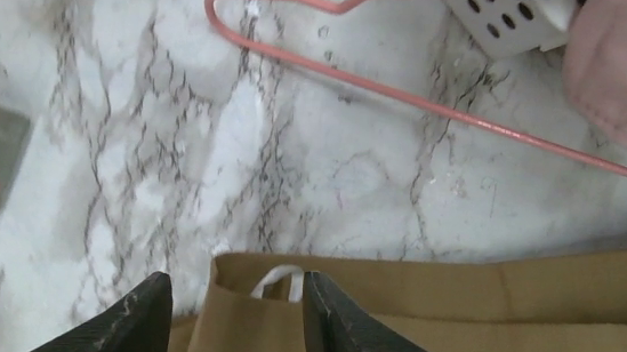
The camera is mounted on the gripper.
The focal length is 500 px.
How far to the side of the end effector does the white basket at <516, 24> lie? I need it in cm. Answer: Right by 11.5 cm
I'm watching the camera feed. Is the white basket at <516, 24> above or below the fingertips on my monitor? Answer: Above
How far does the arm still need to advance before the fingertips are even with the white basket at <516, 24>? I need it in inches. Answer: About 4.5 in
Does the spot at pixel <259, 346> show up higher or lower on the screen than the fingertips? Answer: Lower
